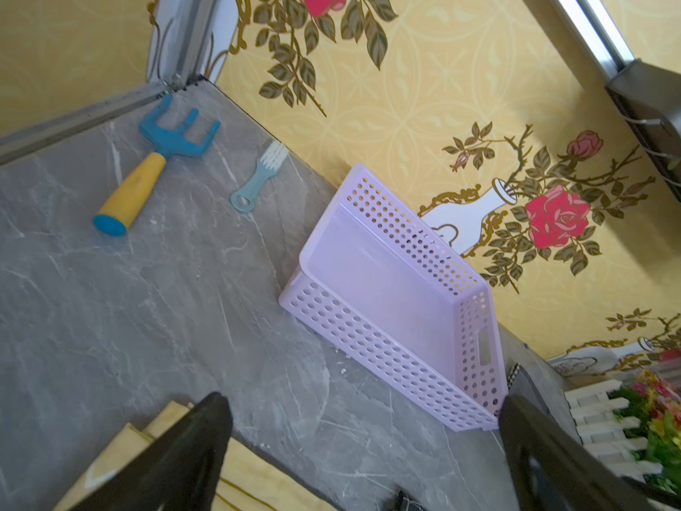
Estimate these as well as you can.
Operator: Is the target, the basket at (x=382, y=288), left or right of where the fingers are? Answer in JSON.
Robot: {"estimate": "right"}
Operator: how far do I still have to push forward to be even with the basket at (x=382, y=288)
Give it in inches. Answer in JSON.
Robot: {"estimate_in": 13.1}
